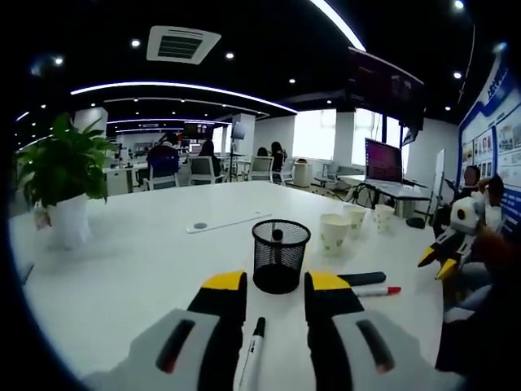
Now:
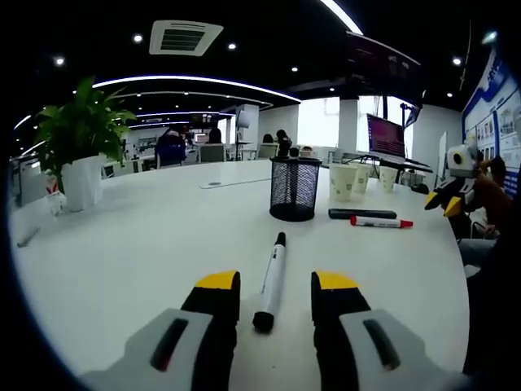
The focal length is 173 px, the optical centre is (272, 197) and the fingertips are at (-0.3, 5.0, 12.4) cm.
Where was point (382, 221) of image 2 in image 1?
[368, 292]
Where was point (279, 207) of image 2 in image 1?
[263, 271]
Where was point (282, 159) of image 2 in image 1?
[266, 241]
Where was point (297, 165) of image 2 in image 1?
[281, 248]
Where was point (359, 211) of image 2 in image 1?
[347, 276]
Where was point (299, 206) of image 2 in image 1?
[283, 271]
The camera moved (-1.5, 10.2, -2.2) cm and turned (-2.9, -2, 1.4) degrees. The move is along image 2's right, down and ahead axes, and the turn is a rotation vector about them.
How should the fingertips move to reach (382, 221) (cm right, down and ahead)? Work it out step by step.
In image 1: (368, 292)
Lens distortion: too large to triangulate
Depth ≈ 25.2 cm
Right of the camera ≈ 19.0 cm
Down from the camera ≈ 4.1 cm
Offset = (right, down, depth) − fingertips = (19.0, 4.1, 25.2) − (-0.3, 5.0, 12.4) = (19.3, -0.9, 12.8) cm
Would closing now pinch that exact spot? no
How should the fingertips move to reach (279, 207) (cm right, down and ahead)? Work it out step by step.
In image 1: (263, 271)
Lens distortion: too large to triangulate
Depth ≈ 28.1 cm
Right of the camera = (x − centre x) × depth / focal length = (279 − 272) × 28.1 / 173 = 1.1 cm
Down from the camera = (y − centre y) × depth / focal length = (207 − 197) × 28.1 / 173 = 1.6 cm
Offset = (right, down, depth) − fingertips = (1.1, 1.6, 28.1) − (-0.3, 5.0, 12.4) = (1.4, -3.4, 15.7) cm
Would closing now pinch that exact spot? no
